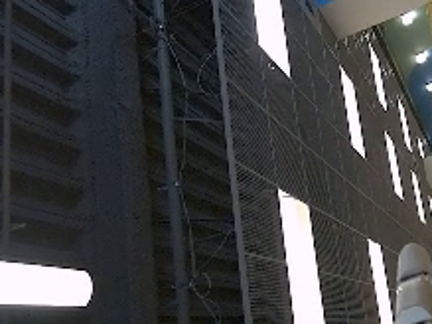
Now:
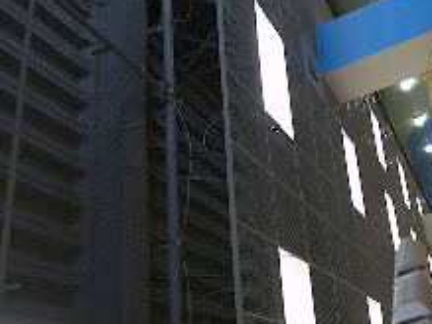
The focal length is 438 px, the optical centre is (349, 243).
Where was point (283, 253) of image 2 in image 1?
[282, 195]
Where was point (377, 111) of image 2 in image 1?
[377, 48]
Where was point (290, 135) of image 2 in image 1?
[287, 73]
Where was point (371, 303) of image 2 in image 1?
[371, 243]
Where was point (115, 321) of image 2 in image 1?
[120, 261]
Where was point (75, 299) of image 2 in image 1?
[79, 240]
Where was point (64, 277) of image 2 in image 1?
[67, 220]
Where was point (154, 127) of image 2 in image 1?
[147, 66]
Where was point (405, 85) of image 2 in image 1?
[406, 19]
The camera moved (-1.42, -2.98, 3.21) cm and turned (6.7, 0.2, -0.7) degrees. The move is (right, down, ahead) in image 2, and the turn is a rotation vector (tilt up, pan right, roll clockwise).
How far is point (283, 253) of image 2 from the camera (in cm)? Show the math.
In image 1: (282, 195)
Lens distortion: small
With the camera's turn undone = (282, 195) rotated by (-6.7, -0.2, 0.7) degrees = (281, 246)
Shift in y = 246 - 253 = -7 px, too small to triangulate
Depth ≈ 350.6 cm
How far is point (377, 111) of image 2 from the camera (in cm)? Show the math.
In image 1: (377, 48)
Lens distortion: small, but non-square pixels can throw off triangulation
Depth ≈ 514.9 cm
